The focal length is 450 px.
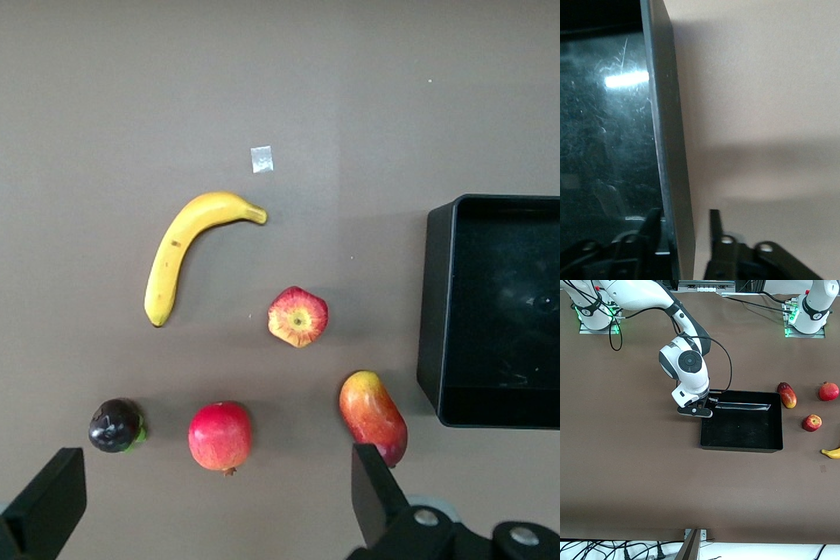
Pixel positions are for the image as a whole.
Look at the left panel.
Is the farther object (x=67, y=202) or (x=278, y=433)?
(x=278, y=433)

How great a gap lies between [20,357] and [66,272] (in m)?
0.128

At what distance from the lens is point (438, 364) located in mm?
486

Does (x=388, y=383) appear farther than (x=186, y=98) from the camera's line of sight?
Yes

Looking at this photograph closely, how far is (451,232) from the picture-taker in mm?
461

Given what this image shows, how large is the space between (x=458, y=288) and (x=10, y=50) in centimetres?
61.0

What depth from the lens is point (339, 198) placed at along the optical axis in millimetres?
549

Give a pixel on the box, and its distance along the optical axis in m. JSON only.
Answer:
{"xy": [434, 311], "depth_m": 0.509}

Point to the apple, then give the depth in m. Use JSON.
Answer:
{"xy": [297, 317], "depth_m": 0.505}

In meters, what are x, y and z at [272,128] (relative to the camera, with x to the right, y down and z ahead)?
(-0.009, -0.179, 0.538)

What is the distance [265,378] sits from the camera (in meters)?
0.570

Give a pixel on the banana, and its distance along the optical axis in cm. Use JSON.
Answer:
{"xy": [174, 245], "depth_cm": 51.4}

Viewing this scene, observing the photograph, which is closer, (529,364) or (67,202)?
(67,202)

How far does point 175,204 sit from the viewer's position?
1.782 ft

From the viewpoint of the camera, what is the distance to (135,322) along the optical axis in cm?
55.7

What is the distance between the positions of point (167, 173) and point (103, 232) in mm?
107

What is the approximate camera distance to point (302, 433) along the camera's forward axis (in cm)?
57.9

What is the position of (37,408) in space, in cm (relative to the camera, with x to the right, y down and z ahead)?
(-31.7, 16.7, 56.4)

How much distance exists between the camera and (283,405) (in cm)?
57.5

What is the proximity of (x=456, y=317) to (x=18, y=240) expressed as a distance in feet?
1.810
